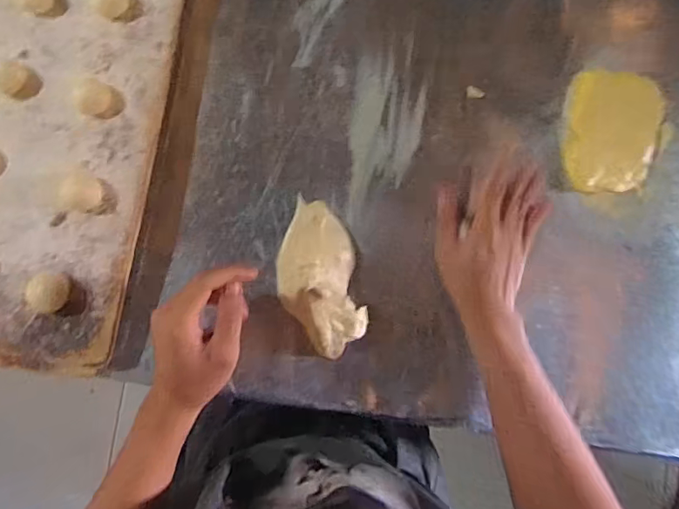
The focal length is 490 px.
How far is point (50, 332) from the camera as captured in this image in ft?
1.480

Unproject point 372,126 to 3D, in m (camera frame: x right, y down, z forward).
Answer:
(0.035, -0.139, 0.518)

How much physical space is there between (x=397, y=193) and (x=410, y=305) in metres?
0.118

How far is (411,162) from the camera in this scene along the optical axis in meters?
0.530

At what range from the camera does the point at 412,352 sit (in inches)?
21.24

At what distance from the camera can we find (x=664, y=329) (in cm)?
58.2

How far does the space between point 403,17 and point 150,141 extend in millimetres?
303

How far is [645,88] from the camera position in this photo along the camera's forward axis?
0.553 m

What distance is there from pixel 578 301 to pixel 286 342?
1.029 ft

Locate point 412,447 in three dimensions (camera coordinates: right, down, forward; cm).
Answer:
(8.0, 21.5, 61.3)

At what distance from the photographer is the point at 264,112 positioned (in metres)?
0.502

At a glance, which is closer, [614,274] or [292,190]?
[292,190]

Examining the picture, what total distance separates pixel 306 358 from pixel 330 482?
0.412 ft

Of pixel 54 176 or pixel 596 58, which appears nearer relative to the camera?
pixel 54 176

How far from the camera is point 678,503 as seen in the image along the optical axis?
68.83 inches

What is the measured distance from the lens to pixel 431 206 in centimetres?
53.8

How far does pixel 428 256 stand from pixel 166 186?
0.294m

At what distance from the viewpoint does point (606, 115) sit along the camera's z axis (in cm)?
54.7

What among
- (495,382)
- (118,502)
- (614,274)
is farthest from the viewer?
(614,274)

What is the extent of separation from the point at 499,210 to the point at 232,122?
0.946 ft

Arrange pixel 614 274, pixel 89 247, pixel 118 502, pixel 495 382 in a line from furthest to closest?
pixel 614 274 > pixel 495 382 > pixel 89 247 > pixel 118 502

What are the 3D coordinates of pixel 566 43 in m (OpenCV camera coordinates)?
(0.252, -0.238, 0.541)

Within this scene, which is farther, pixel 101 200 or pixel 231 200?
pixel 231 200
